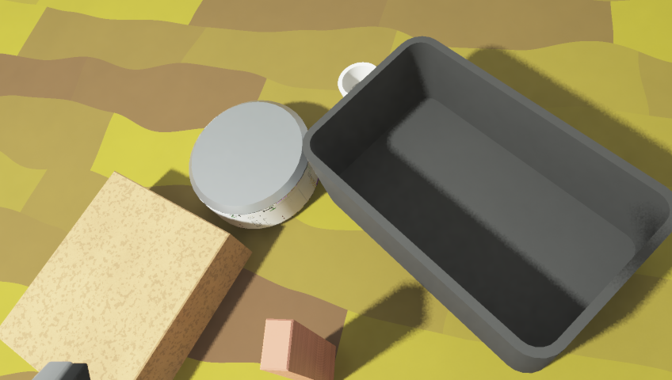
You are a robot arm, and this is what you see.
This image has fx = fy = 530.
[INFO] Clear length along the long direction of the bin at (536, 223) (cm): 16.4
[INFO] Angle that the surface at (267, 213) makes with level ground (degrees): 90
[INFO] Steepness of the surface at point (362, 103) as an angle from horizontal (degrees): 90
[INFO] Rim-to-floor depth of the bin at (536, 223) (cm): 5.9
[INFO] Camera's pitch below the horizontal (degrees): 62
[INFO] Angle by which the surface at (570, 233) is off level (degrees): 0
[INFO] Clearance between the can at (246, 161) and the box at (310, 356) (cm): 8.3
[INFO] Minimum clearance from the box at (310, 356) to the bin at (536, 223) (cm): 6.2
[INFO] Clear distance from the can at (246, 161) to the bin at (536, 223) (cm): 0.7
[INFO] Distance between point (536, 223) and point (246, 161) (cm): 18.3
